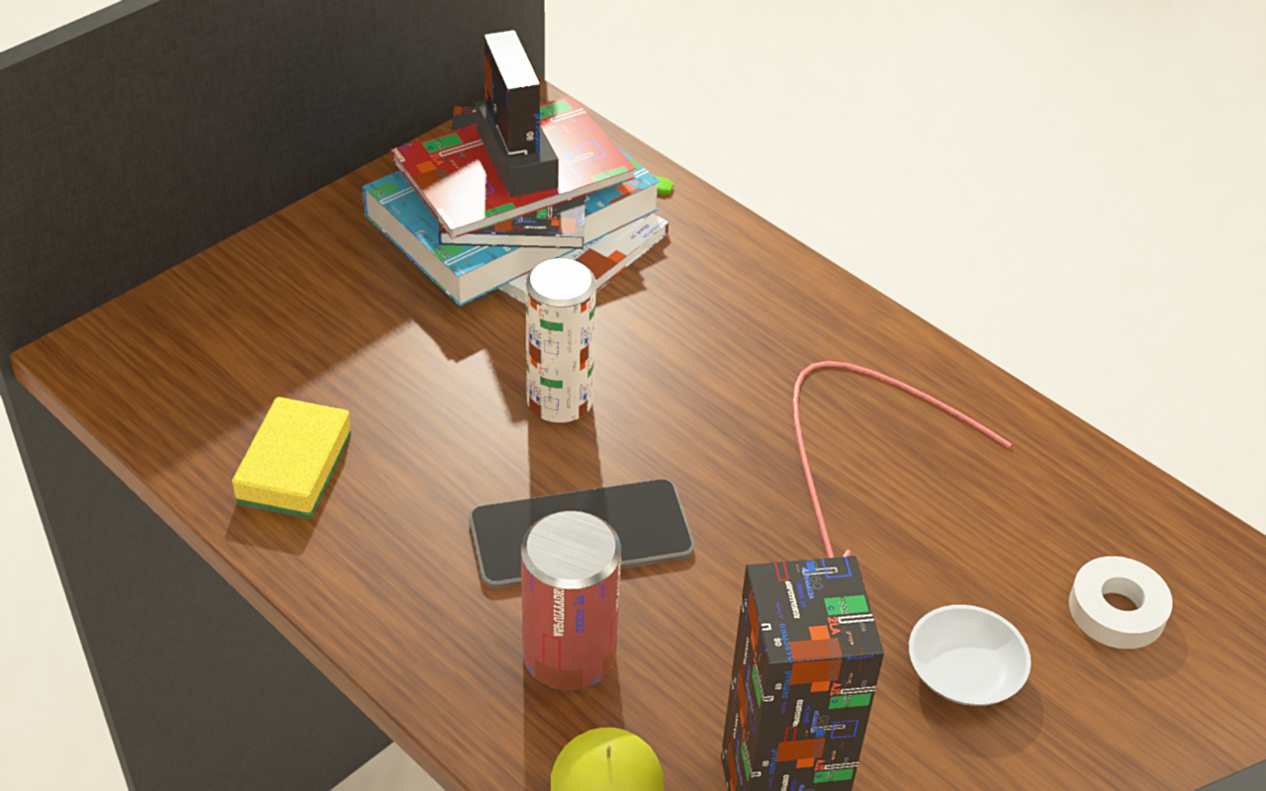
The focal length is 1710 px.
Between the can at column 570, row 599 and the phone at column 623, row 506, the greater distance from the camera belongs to the phone.
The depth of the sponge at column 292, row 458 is 1.3m.
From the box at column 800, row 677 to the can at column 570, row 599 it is 0.2m.
